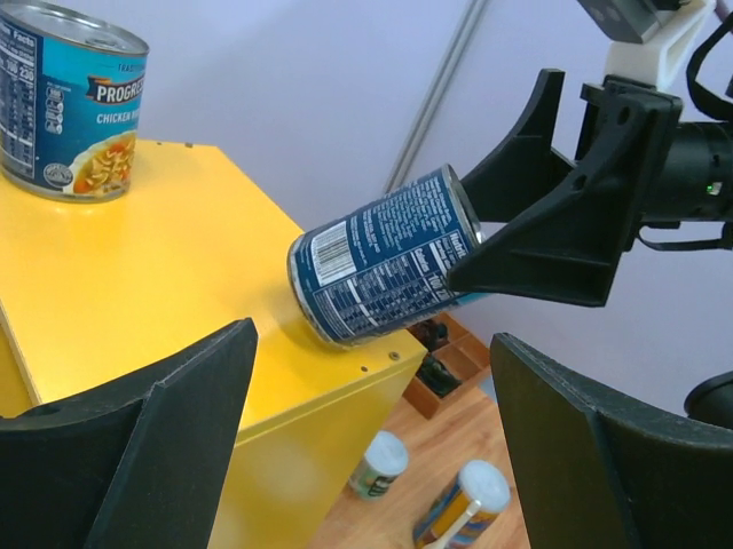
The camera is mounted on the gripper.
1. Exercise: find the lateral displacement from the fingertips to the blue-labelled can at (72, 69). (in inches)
7.4 inches left
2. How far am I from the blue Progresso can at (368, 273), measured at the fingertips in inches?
4.2 inches
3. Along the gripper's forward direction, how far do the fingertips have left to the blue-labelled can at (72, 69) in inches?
7.4 inches
